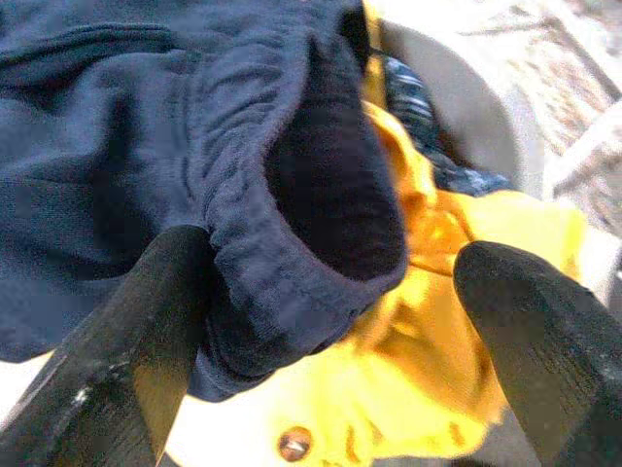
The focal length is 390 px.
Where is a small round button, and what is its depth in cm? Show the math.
Location: (294, 443)
Edge pixels: (278, 444), (310, 444)
Size in the image = 310 - 278 = 32 px
True size ≈ 1.2 cm
Depth = focal length × true size / size in the image = 390 × 1.2 / 32 = 14.6 cm
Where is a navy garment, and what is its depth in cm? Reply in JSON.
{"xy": [154, 116], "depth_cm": 13.2}
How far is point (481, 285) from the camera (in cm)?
9.0
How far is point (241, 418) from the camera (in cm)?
15.1
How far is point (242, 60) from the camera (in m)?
0.125
